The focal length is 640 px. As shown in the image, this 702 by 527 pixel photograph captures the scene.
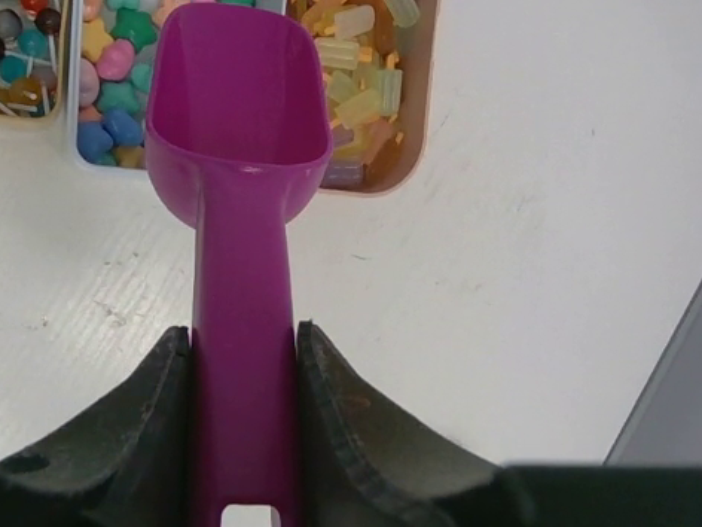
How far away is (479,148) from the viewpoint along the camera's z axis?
0.46 metres

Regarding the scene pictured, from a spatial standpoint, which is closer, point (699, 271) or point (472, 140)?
point (472, 140)

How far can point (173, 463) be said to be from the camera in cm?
9.2

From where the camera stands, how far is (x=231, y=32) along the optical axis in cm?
20.3

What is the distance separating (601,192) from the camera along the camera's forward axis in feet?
1.69

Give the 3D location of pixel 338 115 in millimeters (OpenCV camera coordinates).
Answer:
(-9, -86, 375)

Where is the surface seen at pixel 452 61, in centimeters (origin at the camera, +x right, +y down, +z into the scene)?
(6.5, -13.4, 43.9)

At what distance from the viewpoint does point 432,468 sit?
0.07 meters

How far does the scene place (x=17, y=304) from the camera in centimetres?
32.7

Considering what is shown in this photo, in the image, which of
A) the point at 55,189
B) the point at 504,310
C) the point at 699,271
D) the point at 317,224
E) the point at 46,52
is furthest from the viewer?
the point at 699,271

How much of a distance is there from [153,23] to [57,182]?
10.1 cm

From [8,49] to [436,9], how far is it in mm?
236

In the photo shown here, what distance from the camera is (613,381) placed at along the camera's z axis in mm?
544

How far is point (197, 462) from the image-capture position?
0.12m

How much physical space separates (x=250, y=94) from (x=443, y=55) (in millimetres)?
271

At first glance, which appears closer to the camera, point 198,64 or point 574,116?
point 198,64

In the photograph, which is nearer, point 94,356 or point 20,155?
point 20,155

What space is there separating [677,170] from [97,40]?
0.45m

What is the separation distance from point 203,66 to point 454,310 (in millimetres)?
307

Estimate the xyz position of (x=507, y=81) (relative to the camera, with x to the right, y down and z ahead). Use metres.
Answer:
(0.105, -0.126, 0.462)

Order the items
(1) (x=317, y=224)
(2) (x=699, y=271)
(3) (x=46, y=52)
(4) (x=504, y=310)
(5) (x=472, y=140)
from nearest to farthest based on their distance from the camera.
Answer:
1. (3) (x=46, y=52)
2. (1) (x=317, y=224)
3. (5) (x=472, y=140)
4. (4) (x=504, y=310)
5. (2) (x=699, y=271)

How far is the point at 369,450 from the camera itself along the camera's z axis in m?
0.08

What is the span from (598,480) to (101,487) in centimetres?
4.1
